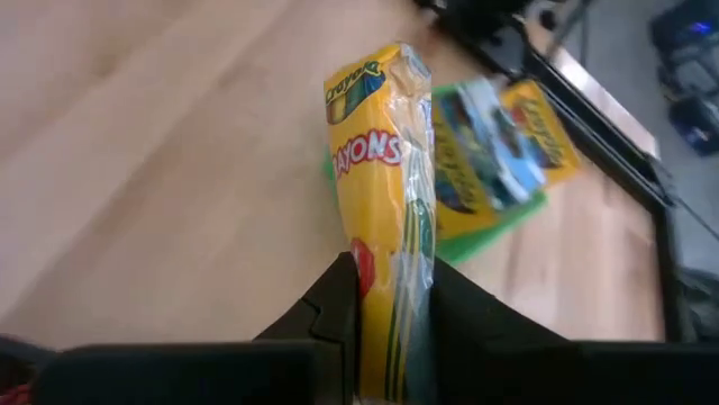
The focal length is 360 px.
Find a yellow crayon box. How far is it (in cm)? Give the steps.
Location: (382, 169)
Opposite edges: (344, 226), (435, 222)
Apparent size = sqrt((435 - 344)^2 + (226 - 222)^2) = 91 px
Actual size: about 2.2 cm
Distance = focal length * actual size / apparent size = 360 * 2.2 / 91 = 8.7 cm
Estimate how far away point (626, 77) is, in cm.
287.4
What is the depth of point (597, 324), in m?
0.361
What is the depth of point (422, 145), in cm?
9.4
